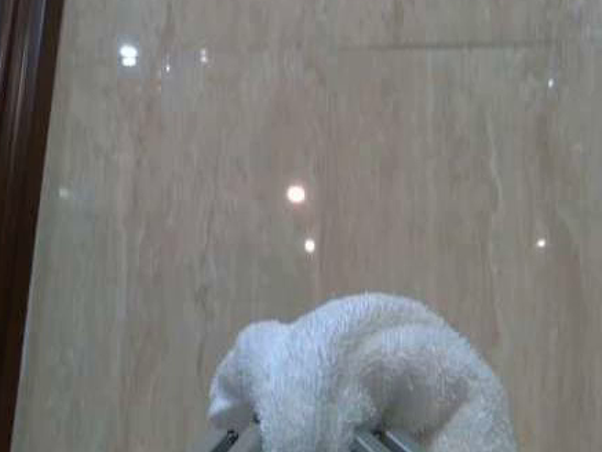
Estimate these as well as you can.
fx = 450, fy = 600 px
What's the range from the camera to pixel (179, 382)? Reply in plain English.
The camera is separated from pixel (179, 382) by 291 mm.
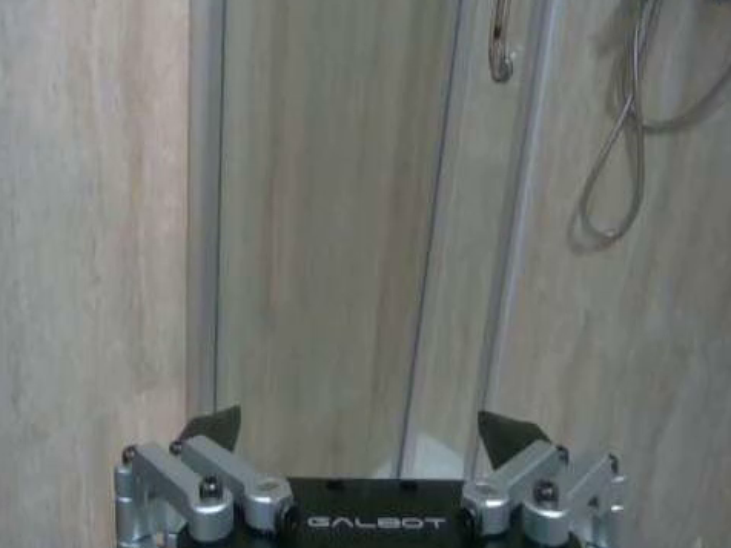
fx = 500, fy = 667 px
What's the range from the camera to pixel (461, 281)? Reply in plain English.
The camera is separated from pixel (461, 281) by 1257 mm.
